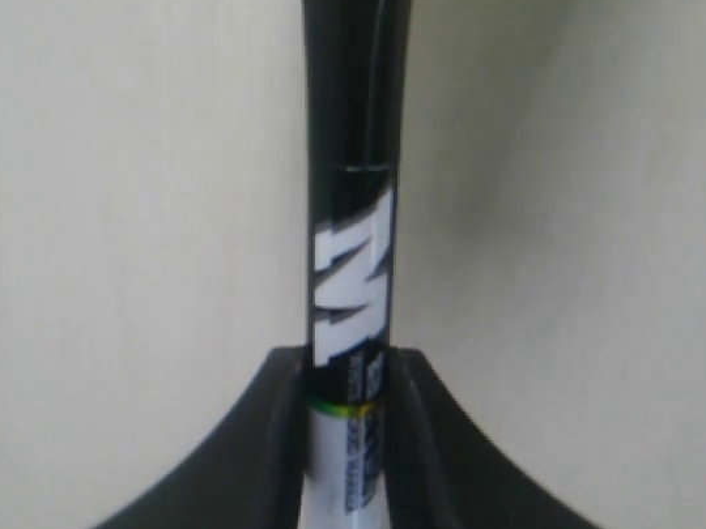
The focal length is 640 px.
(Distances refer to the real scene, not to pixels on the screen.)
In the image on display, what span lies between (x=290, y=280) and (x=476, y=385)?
0.051 m

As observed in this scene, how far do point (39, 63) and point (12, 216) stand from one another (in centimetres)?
4.5

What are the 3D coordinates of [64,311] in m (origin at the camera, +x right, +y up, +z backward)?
(-0.083, -0.013, -0.186)

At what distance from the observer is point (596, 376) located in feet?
0.467

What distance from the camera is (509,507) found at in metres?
0.072

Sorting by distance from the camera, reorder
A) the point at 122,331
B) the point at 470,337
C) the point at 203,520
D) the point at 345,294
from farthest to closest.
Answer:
the point at 122,331 → the point at 470,337 → the point at 345,294 → the point at 203,520

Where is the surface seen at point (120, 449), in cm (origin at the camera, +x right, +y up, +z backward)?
(-6.8, -5.4, -19.2)

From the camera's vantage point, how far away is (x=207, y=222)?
0.163 metres

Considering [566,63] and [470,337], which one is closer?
[566,63]

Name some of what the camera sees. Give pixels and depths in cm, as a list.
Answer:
- marker (353, 203): 8.3 cm

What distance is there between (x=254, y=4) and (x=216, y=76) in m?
0.019

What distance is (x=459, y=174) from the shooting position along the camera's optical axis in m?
0.140

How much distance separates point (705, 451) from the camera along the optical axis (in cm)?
13.9

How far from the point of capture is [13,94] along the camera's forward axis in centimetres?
17.2

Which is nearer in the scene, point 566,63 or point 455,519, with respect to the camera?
point 455,519

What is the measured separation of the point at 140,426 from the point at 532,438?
108mm

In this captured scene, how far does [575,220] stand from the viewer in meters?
0.135

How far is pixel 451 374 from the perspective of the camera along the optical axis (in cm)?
15.3
